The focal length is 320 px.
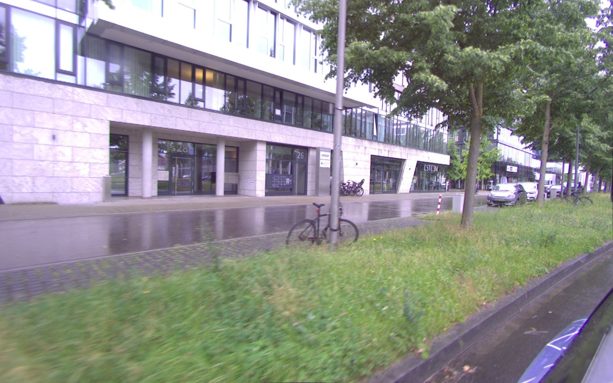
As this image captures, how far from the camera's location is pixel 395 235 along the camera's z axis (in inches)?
267

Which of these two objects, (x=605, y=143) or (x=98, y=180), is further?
(x=605, y=143)

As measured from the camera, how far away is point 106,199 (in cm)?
1356

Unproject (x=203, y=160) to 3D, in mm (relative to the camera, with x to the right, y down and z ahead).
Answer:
(-7408, -1962, 23652)

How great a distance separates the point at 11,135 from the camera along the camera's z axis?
1177 centimetres

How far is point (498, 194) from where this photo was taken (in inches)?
765

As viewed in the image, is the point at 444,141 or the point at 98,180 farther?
the point at 444,141

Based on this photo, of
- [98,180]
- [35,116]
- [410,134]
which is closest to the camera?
[35,116]

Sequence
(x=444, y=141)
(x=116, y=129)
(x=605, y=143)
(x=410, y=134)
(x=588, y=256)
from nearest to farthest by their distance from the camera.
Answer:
(x=588, y=256) < (x=116, y=129) < (x=605, y=143) < (x=410, y=134) < (x=444, y=141)

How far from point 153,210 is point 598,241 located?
43.0ft

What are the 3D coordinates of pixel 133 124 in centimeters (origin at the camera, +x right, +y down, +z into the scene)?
(-805, -289, 1513)

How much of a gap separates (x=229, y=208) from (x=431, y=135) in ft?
97.2

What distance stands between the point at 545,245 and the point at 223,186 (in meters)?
15.8

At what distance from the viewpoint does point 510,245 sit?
620 cm

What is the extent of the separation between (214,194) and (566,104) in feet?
65.0

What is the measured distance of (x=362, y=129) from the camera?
1235 inches

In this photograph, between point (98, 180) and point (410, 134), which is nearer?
point (98, 180)

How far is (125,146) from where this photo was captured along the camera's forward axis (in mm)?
16848

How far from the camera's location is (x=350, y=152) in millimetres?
25692

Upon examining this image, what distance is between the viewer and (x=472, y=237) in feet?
21.9

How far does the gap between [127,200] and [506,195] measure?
20.8 metres

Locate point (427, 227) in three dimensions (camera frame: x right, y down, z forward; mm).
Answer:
(3041, 933, 7697)

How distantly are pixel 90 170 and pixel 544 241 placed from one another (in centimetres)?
1575
